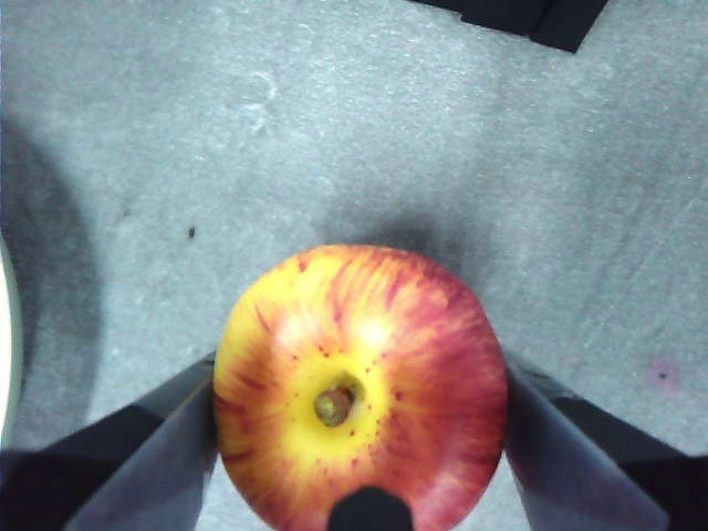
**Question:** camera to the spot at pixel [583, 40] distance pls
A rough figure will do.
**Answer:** 17 cm

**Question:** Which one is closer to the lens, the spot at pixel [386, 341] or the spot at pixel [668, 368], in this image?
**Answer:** the spot at pixel [386, 341]

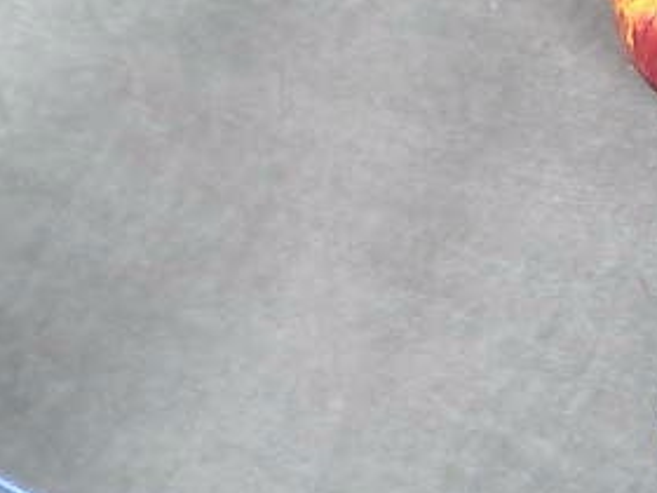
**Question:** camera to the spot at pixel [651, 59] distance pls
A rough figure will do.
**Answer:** 32 cm

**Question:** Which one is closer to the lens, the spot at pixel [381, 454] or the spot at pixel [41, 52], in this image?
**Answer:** the spot at pixel [381, 454]

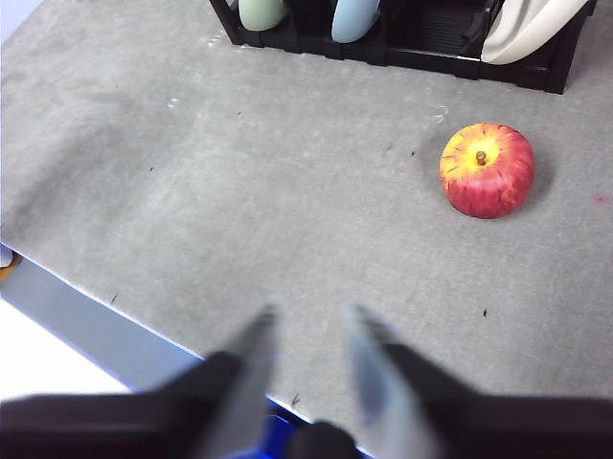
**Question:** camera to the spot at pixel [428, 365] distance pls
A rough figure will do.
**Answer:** 9 cm

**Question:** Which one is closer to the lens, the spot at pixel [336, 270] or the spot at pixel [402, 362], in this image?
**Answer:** the spot at pixel [402, 362]

